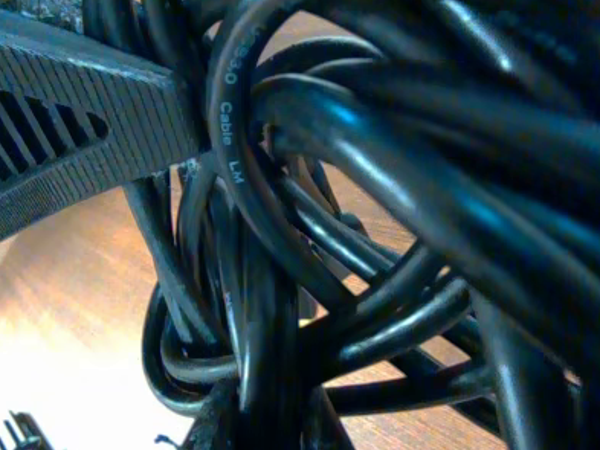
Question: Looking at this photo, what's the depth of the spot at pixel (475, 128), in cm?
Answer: 6.2

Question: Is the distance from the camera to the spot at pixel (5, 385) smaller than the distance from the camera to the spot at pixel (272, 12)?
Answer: no

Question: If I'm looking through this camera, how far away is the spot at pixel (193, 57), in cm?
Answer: 7.8

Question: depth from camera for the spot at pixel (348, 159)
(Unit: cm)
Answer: 6.5

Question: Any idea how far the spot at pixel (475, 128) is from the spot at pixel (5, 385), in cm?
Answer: 77.7

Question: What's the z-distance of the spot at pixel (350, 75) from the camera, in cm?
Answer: 6.9

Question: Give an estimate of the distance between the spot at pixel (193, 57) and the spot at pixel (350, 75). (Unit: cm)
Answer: 2.6

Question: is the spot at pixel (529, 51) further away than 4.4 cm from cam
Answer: yes

